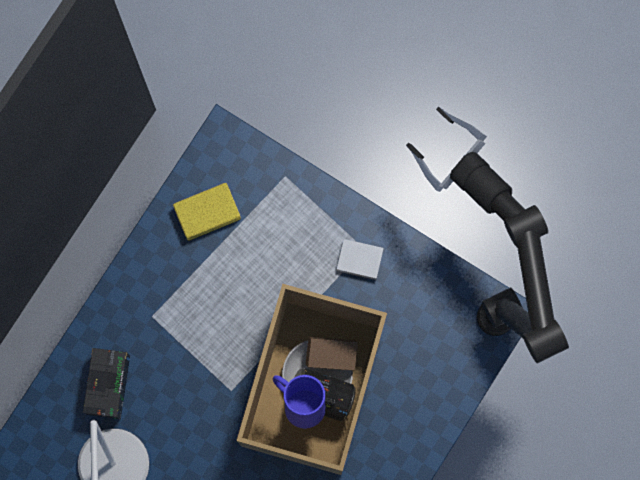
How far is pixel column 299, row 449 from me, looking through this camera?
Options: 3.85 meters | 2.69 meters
3.85 meters
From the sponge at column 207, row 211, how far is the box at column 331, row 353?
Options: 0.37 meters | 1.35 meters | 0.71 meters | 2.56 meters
0.37 meters
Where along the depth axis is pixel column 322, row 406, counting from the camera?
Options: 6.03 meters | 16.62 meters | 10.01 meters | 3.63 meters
3.63 meters
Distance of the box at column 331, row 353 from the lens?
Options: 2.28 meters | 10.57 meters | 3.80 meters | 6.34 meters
3.80 meters
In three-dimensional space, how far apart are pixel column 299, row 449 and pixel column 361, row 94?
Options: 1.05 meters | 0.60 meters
1.05 meters
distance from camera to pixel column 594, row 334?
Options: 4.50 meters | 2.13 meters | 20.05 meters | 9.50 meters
4.50 meters
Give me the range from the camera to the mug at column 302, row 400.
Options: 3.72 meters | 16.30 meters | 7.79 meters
3.72 meters
